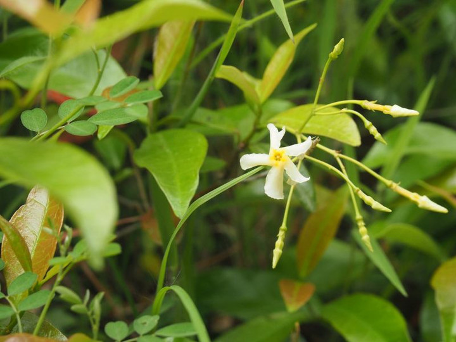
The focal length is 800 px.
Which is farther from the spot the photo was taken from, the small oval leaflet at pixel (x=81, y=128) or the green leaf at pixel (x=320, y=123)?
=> the green leaf
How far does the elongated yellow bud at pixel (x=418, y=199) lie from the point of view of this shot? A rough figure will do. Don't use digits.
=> two hundred fifty-four millimetres
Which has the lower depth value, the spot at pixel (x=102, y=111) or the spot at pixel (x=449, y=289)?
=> the spot at pixel (x=102, y=111)
